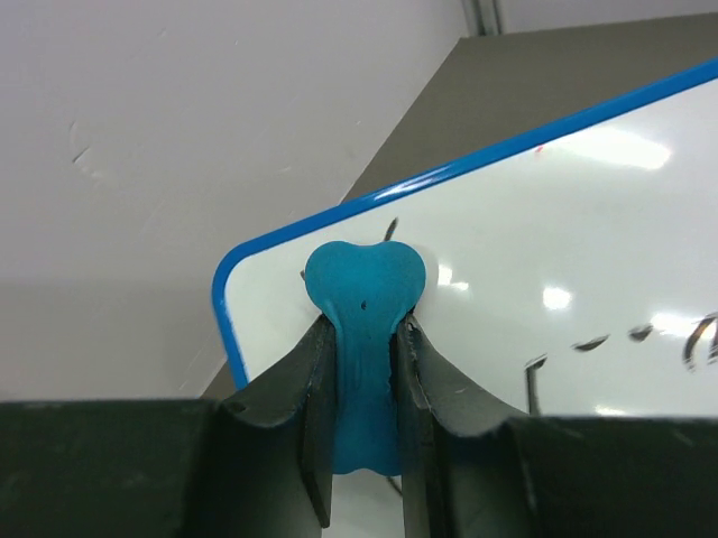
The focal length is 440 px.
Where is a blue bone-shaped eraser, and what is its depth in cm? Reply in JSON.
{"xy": [365, 288], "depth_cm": 12.6}
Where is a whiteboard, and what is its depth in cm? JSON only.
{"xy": [564, 240], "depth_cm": 13.4}
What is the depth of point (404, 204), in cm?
15.1
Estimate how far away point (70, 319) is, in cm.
25.6
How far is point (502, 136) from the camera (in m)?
0.375
